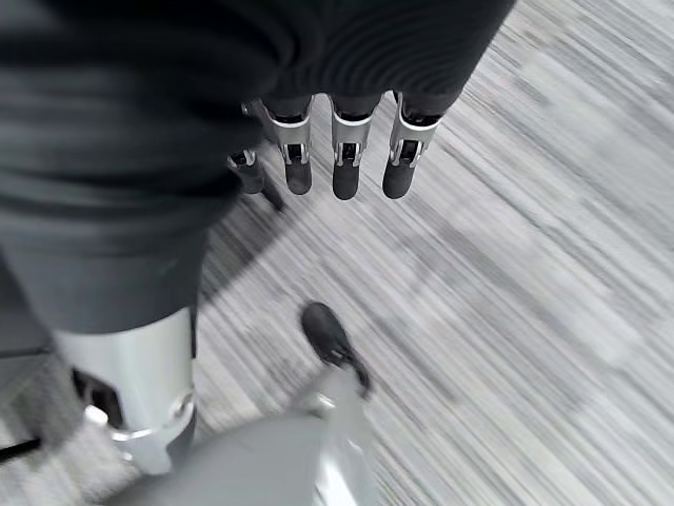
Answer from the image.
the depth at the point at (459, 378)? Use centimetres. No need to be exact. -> 56
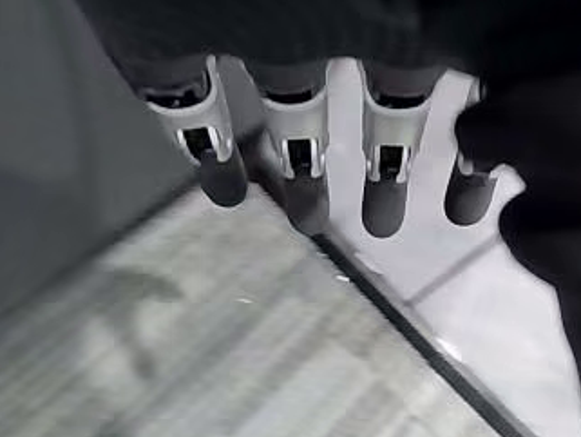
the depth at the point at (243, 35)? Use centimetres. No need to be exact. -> 9
